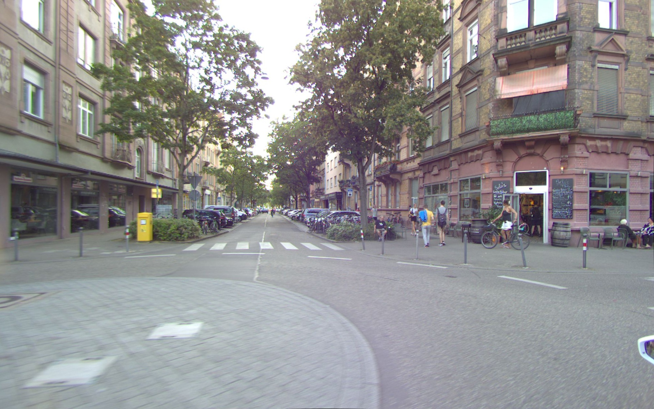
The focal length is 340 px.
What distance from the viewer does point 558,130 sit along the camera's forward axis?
44.0ft

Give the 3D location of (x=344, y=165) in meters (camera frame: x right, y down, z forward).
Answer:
(2.04, -5.57, 46.95)

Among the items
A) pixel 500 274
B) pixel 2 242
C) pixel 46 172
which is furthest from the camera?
pixel 46 172

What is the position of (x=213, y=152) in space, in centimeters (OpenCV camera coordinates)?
(-2059, -929, 5957)

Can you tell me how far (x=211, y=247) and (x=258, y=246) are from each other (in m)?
1.78

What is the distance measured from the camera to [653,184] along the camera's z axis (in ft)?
58.8

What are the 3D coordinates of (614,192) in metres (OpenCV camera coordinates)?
(12.38, -0.59, 14.56)

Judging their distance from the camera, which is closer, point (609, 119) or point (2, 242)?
point (2, 242)

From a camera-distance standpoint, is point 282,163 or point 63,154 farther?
point 282,163

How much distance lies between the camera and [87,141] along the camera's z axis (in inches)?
711

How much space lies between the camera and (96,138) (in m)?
19.1

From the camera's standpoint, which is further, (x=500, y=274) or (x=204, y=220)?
(x=204, y=220)

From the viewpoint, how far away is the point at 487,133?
15.2 metres

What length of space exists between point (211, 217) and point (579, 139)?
760 inches

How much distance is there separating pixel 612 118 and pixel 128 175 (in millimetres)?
27653

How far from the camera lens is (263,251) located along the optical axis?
1184cm

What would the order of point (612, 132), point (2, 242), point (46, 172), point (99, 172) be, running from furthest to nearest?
1. point (99, 172)
2. point (46, 172)
3. point (612, 132)
4. point (2, 242)

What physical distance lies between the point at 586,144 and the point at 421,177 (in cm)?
1008

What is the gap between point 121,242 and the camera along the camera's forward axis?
46.8ft

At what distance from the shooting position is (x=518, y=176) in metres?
18.9

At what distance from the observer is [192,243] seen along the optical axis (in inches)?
568

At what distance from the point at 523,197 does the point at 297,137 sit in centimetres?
2781

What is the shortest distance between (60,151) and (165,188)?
1543 cm
